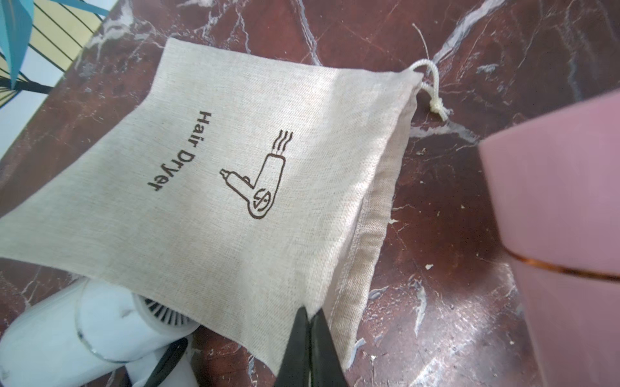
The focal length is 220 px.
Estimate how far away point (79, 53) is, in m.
0.24
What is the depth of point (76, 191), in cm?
14.6
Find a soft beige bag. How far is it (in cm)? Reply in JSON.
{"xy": [201, 167], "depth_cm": 18.8}
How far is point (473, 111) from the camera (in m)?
0.17
